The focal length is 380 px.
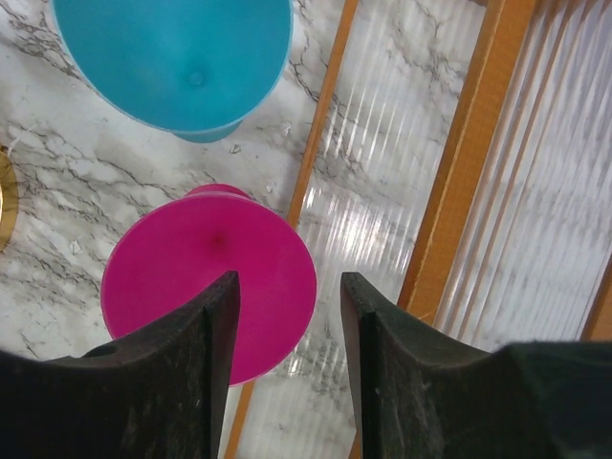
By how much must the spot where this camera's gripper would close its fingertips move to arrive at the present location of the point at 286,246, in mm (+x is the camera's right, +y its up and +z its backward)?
(-3, 11, -28)

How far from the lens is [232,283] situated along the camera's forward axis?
0.133m

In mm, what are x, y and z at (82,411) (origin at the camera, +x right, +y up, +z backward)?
(-30, -24, -49)

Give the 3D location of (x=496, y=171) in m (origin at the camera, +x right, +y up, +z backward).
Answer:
(0.181, 0.057, -0.358)

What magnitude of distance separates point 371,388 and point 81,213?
27.4 centimetres

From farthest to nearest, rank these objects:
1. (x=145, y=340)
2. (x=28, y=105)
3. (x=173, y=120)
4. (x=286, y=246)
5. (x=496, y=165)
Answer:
(x=496, y=165) → (x=28, y=105) → (x=286, y=246) → (x=173, y=120) → (x=145, y=340)

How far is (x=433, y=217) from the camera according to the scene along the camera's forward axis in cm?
17.6

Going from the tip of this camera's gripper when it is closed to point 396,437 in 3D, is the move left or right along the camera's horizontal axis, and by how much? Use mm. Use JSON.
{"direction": "right", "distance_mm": 24}

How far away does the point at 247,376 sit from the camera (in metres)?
0.161

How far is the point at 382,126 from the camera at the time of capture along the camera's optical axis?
0.325m

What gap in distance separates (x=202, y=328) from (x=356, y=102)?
10.54 inches

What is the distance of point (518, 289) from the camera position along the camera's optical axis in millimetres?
388

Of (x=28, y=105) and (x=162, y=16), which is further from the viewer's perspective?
(x=28, y=105)

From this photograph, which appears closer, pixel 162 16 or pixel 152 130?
pixel 162 16

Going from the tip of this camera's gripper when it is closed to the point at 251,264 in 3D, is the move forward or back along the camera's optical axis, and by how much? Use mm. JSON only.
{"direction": "forward", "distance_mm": 84}

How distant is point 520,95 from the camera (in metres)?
0.344

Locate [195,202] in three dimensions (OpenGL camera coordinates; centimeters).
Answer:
(-4.4, 1.1, -14.7)

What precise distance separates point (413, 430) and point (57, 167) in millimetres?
304

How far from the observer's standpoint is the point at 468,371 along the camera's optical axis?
0.044 meters

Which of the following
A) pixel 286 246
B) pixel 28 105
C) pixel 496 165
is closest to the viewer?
pixel 286 246

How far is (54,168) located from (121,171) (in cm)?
4.7

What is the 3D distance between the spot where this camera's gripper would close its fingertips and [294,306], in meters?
0.031

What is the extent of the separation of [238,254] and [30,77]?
7.68 inches

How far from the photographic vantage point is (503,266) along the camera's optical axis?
0.379 metres

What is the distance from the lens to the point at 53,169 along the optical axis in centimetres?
27.5

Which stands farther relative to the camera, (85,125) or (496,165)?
(496,165)

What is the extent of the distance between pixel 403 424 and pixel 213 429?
6.2 cm
